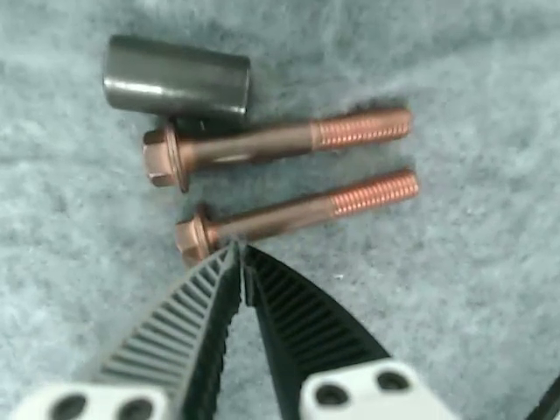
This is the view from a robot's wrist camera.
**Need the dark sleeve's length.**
About 1.6 inches, I think.

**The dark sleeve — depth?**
4.5 inches.

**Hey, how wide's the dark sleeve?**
Best guess: 0.8 inches.

